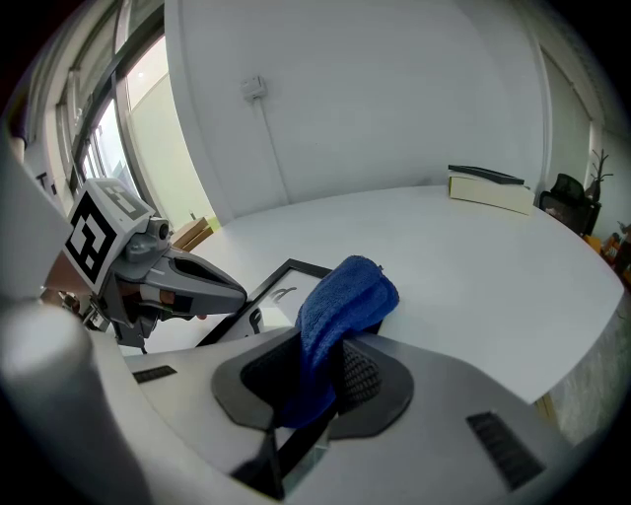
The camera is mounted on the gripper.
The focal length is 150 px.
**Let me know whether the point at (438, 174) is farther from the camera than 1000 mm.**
no

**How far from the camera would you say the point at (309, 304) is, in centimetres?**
approx. 10.1 cm

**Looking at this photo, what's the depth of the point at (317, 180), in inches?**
approx. 22.2 in

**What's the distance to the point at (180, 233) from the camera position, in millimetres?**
approx. 600 mm

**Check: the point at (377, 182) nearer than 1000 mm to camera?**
yes

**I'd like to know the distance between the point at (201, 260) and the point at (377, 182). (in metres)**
approx. 0.632 m

